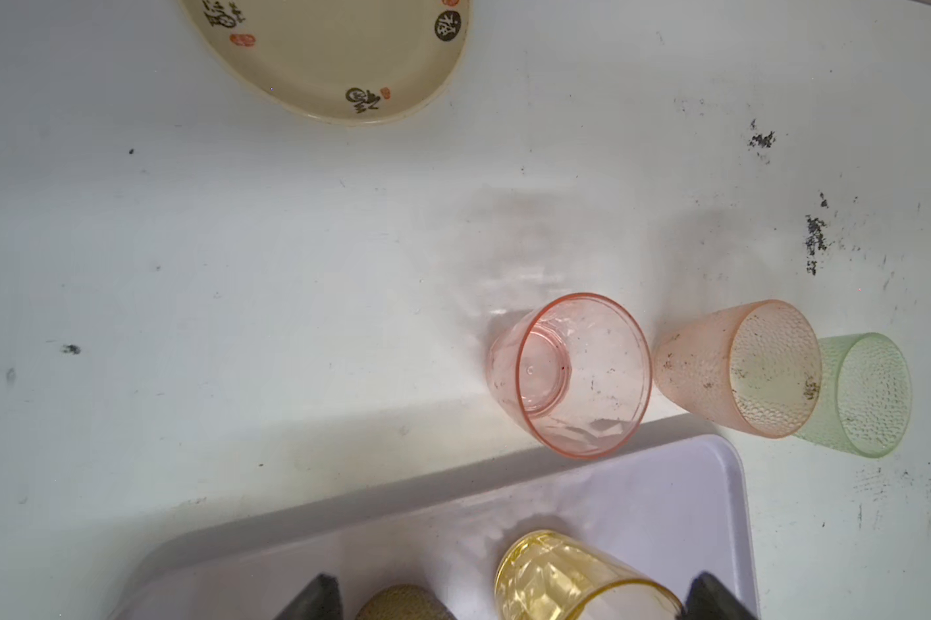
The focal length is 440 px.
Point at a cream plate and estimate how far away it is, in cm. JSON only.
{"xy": [340, 34], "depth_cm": 24.8}
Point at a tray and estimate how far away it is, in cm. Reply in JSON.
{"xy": [656, 506], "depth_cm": 31.1}
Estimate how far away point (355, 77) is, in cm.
24.9
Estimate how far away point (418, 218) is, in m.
0.262
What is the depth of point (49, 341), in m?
0.203
